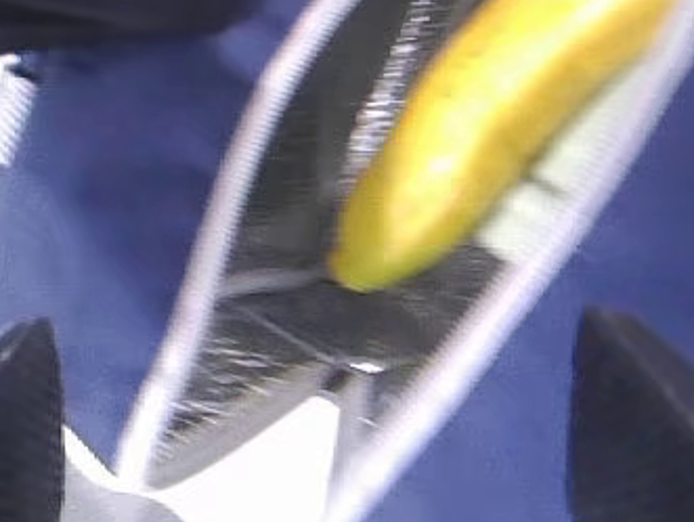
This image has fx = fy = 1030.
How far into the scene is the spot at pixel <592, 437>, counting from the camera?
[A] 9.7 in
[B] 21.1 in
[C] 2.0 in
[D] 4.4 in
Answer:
[D]
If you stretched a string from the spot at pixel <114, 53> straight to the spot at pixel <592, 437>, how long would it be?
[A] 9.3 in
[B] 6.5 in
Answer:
[B]
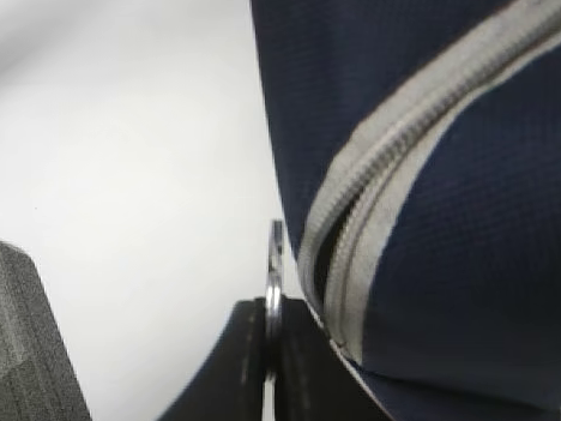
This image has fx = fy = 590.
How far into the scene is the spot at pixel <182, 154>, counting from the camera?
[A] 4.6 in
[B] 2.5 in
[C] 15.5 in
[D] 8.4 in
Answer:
[C]
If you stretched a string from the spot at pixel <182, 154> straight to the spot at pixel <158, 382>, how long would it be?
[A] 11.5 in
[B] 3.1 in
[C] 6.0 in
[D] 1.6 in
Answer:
[C]
